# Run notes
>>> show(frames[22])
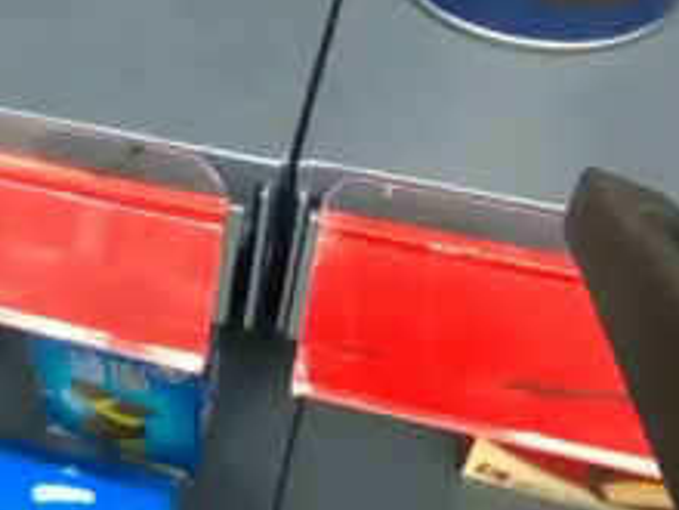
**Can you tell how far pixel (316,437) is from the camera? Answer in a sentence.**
The distance from the camera to pixel (316,437) is 644 mm.

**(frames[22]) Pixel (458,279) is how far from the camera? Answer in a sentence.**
The distance between the lens and pixel (458,279) is 210 mm.

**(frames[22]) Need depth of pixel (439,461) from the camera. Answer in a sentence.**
Measured from the camera, pixel (439,461) is 645 mm away.

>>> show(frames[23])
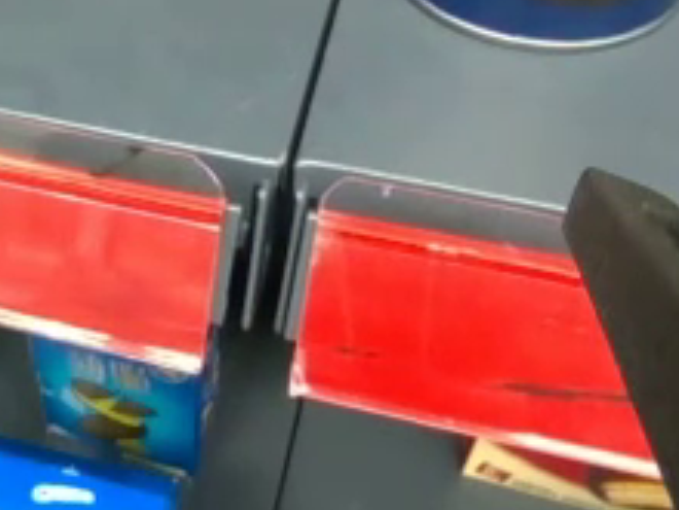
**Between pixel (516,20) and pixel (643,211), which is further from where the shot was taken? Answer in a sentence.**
Of pixel (643,211) and pixel (516,20), the one sitting further away is pixel (516,20).

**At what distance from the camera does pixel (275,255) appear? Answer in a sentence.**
The image puts pixel (275,255) at a depth of 226 mm.

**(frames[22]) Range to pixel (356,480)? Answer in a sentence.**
Looking through the camera, pixel (356,480) is about 630 mm away.

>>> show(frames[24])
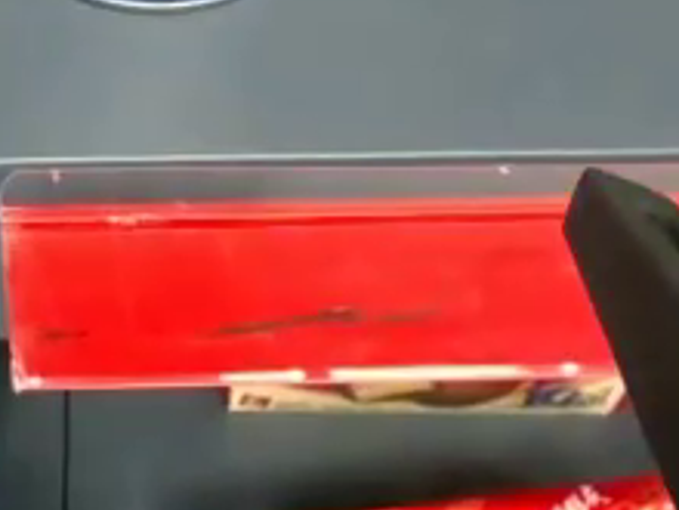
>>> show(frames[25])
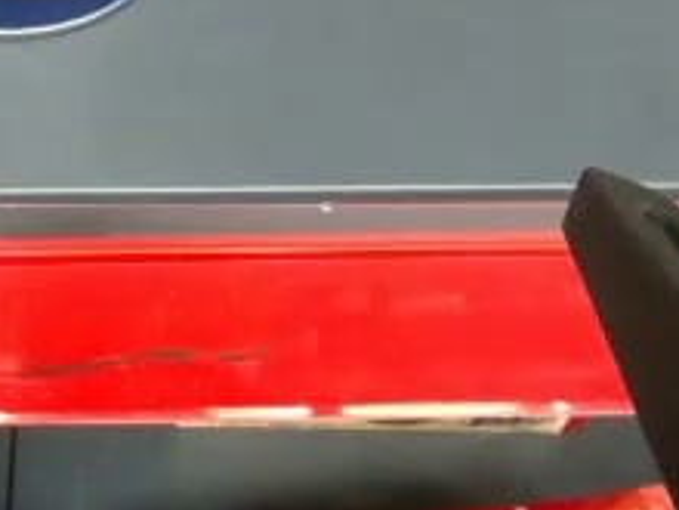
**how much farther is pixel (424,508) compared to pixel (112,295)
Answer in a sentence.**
Relative to the camera, pixel (424,508) is deeper than pixel (112,295) by 426 mm.

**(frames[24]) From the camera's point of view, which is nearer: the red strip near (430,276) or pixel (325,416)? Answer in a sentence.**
The nearer to the camera, of the red strip near (430,276) and pixel (325,416), is the red strip near (430,276).

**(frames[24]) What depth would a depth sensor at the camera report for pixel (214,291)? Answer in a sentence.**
Along the camera's viewing axis, pixel (214,291) is 211 mm out.

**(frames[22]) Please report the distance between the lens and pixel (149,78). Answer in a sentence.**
Pixel (149,78) has a depth from the camera of 229 mm.

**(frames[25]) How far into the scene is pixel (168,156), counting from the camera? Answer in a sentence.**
The range from the camera to pixel (168,156) is 213 mm.

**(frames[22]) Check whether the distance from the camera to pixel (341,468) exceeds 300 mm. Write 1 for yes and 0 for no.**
1

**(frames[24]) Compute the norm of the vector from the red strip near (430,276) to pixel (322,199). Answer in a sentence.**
The distance of the red strip near (430,276) from pixel (322,199) is about 27 mm.

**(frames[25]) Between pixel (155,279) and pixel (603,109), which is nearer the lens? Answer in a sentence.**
Pixel (603,109) and pixel (155,279) differ in depth, and the closer of them is pixel (155,279).

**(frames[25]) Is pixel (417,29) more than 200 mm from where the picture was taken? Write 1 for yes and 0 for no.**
1

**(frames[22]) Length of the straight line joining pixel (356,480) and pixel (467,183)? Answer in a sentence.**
Taking depth into account, pixel (356,480) and pixel (467,183) are 438 mm apart.

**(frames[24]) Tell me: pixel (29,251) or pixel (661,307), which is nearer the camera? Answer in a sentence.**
Between pixel (29,251) and pixel (661,307), the one closer to the camera is pixel (661,307).

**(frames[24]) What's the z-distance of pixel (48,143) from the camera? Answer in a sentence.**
Relative to the camera, pixel (48,143) sits at a depth of 209 mm.

